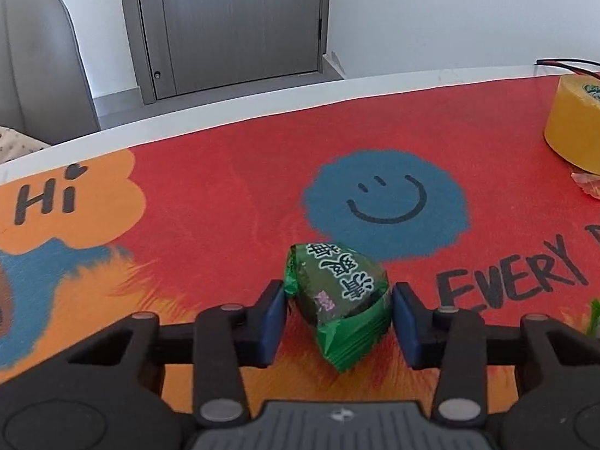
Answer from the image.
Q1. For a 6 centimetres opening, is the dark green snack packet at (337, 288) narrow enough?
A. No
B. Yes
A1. B

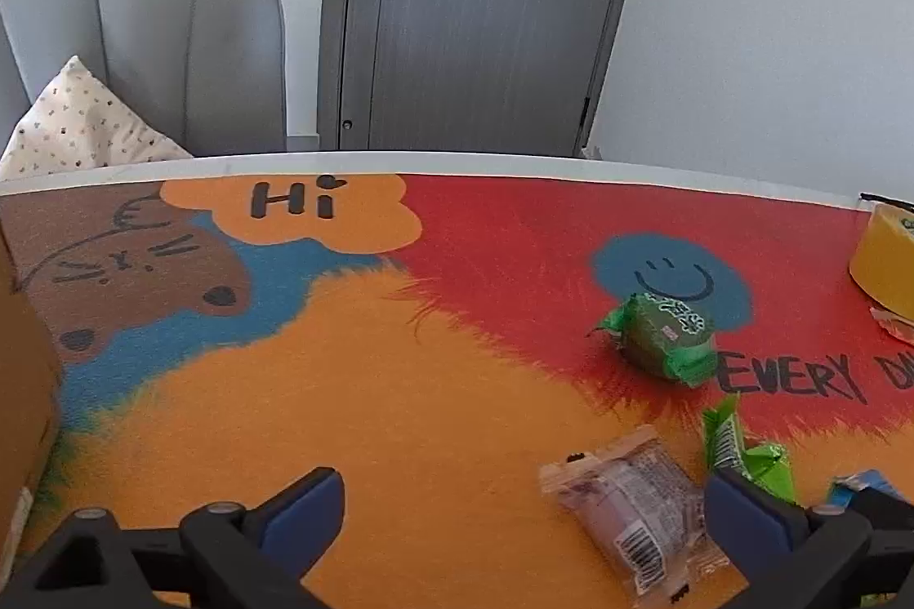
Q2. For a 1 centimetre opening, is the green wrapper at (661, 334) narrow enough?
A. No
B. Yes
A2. A

